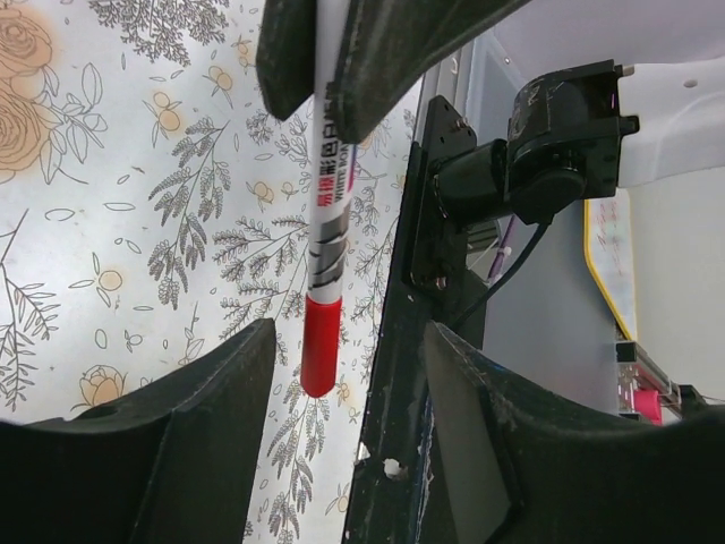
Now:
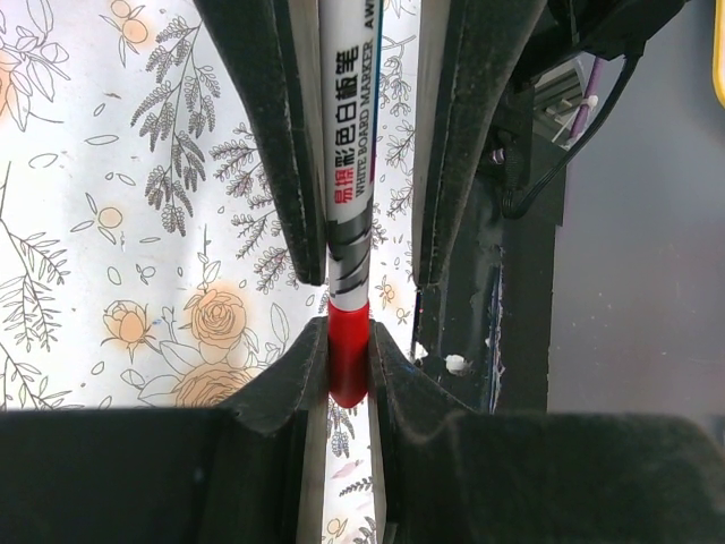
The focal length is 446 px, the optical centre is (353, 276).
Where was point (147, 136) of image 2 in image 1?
[161, 211]
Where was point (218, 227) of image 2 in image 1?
[207, 306]
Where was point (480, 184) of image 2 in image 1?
[424, 303]
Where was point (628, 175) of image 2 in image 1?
[528, 314]
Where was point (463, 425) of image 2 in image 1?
on the gripper
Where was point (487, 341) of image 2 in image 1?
[419, 448]
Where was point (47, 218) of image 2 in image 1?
[49, 270]
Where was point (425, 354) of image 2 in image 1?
[367, 455]
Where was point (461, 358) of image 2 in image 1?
[397, 463]
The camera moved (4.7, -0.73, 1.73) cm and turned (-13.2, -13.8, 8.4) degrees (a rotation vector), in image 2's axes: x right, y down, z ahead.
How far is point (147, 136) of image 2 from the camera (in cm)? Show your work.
In image 1: (161, 211)
Lens distortion: small
With the camera's turn undone = (161, 211) rotated by (13.2, 13.8, -8.4) degrees = (257, 131)
Shift in x = 257 - 147 = 110 px
Pixels from centre = 257 - 353 = -96 px
Depth = (focal length · move right - pixels from centre · move ahead) / shift = (446 · 4.7 - (-96) · 1.73) / 110 = (2096.2 - (-166.08)) / 110 = 2262.28 / 110 = 20.6 cm
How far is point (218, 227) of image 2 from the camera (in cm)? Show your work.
In image 1: (207, 306)
Lens distortion: small
With the camera's turn undone = (207, 306) rotated by (13.2, 13.8, -8.4) degrees = (317, 216)
Shift in x = 317 - 218 = 99 px
Pixels from centre = 317 - 353 = -36 px
Depth = (focal length · move right - pixels from centre · move ahead) / shift = (446 · 4.7 - (-36) · 1.73) / 99 = (2096.2 - (-62.28)) / 99 = 2158.48 / 99 = 21.8 cm
